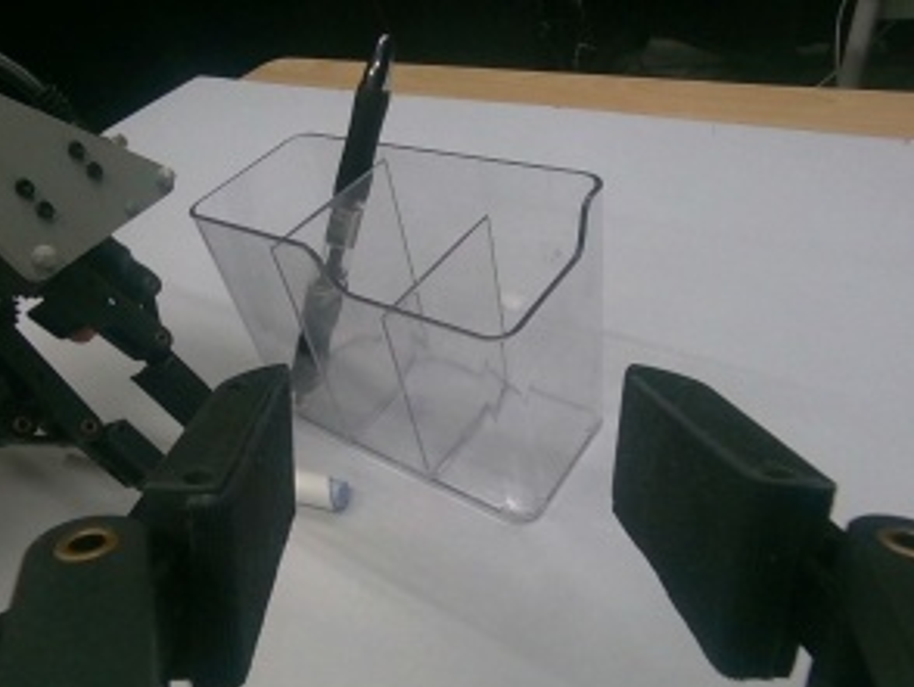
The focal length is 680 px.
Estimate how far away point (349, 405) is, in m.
0.253
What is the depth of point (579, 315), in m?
0.204
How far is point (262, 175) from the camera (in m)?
0.254
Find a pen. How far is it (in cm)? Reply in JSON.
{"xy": [324, 299], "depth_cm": 21.2}
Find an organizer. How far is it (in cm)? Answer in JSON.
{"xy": [433, 334], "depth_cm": 18.7}
